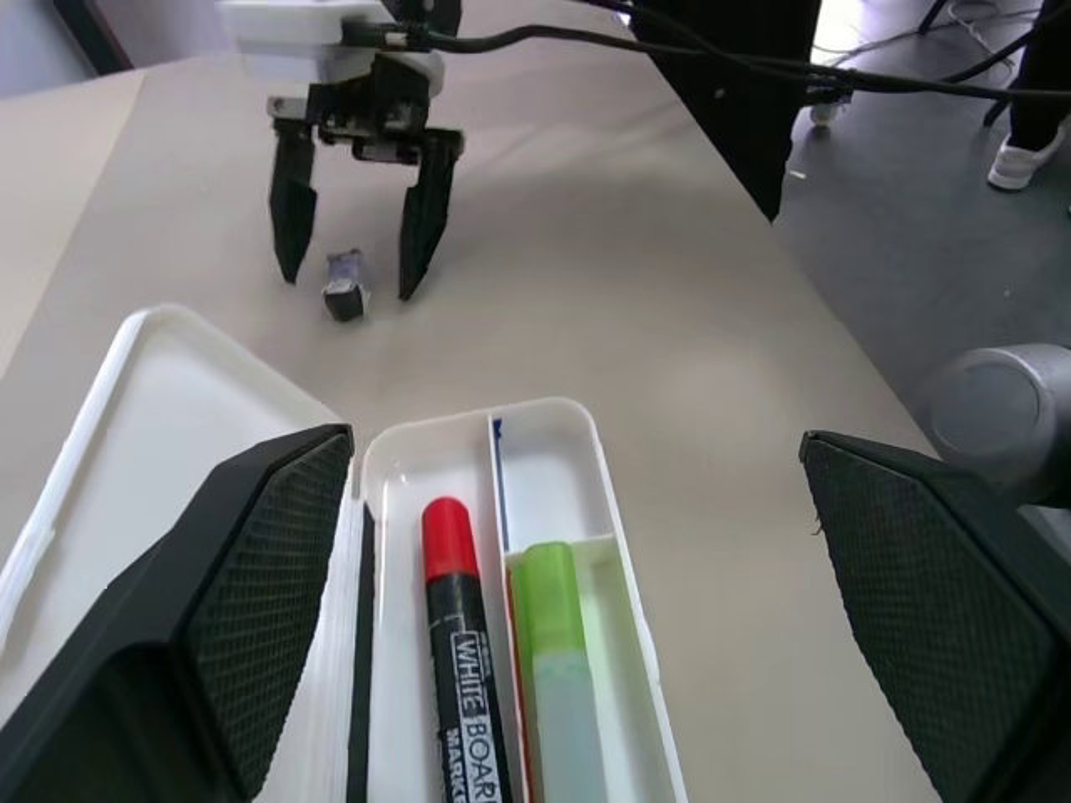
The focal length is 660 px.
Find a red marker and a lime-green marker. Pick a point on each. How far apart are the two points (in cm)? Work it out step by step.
Red marker: pixel (466, 698), depth ≈ 17.3 cm
Lime-green marker: pixel (571, 770), depth ≈ 15.5 cm
Offset across the image ≈ 2.8 cm
Depth offset = 17.3 - 15.5 = 1.8 cm
Straight-line distance = √(offset across the image² + depth offset²) = √(2.8² + 1.8²) = 3.3 cm
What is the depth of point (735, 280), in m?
0.29
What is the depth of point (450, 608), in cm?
19.1
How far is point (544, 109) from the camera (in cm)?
43.6
